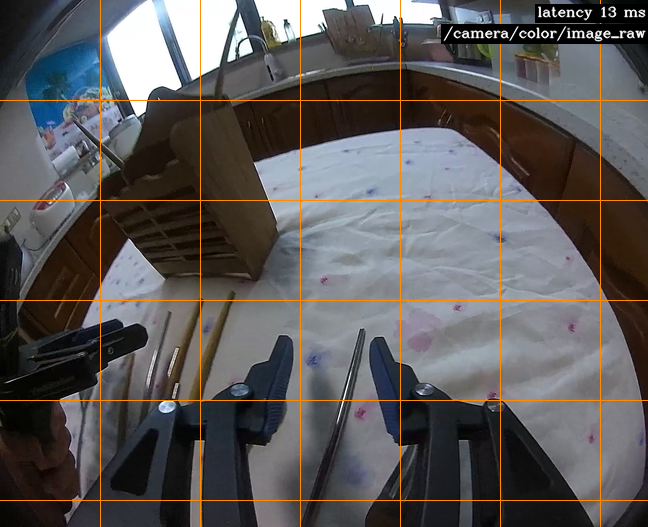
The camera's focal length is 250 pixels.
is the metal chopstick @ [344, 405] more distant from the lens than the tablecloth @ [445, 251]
no
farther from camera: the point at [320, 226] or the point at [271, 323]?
point at [320, 226]
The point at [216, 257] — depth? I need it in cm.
19.5
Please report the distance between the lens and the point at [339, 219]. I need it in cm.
22.8
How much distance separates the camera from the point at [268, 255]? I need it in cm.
22.0
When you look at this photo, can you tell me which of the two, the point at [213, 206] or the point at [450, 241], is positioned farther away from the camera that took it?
point at [450, 241]
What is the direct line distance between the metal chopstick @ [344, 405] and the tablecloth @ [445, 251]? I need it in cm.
13.0
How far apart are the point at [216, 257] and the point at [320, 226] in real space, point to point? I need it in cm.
9.8
